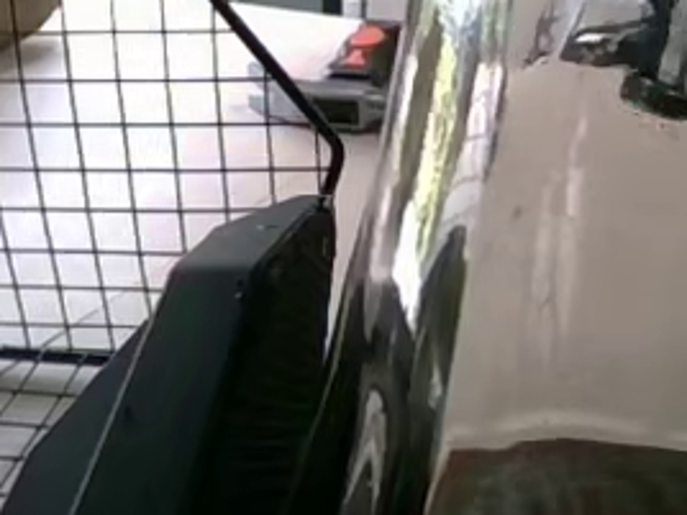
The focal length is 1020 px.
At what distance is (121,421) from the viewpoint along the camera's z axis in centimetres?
6.8

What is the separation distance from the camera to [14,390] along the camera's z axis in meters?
0.285

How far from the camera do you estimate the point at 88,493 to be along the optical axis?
66 mm

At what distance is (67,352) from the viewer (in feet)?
0.990

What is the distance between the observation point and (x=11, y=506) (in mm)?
67

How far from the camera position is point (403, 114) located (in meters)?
0.072

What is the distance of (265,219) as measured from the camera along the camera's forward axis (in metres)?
0.087

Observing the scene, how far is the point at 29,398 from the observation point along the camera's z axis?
283mm

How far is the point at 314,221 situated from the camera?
0.087 m
